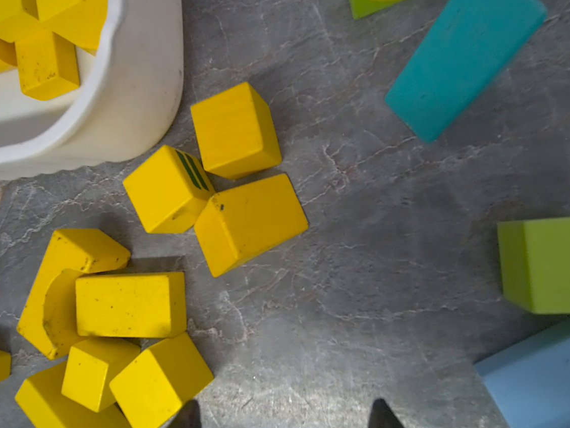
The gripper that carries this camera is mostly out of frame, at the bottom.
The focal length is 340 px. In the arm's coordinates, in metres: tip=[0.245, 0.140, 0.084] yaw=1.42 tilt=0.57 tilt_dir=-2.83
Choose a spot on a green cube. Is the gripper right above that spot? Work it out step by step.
Green cube: pixel (567, 266)
Going straight down, the gripper lands at: (325, 348)
Error right in the picture ~ 0.087 m
Error up in the picture ~ 0.041 m
Picture right, in the arm's axes = (cos(yaw), sin(yaw)) = (cos(1.42), sin(1.42)) = (0.150, 0.989)
Picture up, in the arm's axes = (-sin(yaw), cos(yaw)) = (-0.989, 0.150)
Move = error right * picture right + error up * picture up = 0.087 * (0.150, 0.989) + 0.041 * (-0.989, 0.150) = (-0.027, 0.092) m
Target = tip + move = (0.245, 0.140) + (-0.027, 0.092) = (0.218, 0.232) m
Length of the move = sqrt((-0.027)**2 + 0.092**2) = 0.096 m
Lined up (within 0.02 m)? 0.096 >= 0.02, so no
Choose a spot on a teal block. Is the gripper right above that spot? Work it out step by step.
Teal block: pixel (466, 46)
Going straight down, the gripper lands at: (325, 348)
Error right in the picture ~ 0.057 m
Error up in the picture ~ 0.115 m
Picture right, in the arm's axes = (cos(yaw), sin(yaw)) = (cos(1.42), sin(1.42)) = (0.150, 0.989)
Picture up, in the arm's axes = (-sin(yaw), cos(yaw)) = (-0.989, 0.150)
Move = error right * picture right + error up * picture up = 0.057 * (0.150, 0.989) + 0.115 * (-0.989, 0.150) = (-0.105, 0.074) m
Target = tip + move = (0.245, 0.140) + (-0.105, 0.074) = (0.140, 0.214) m
Length of the move = sqrt((-0.105)**2 + 0.074**2) = 0.128 m
Lined up (within 0.02 m)? 0.128 >= 0.02, so no
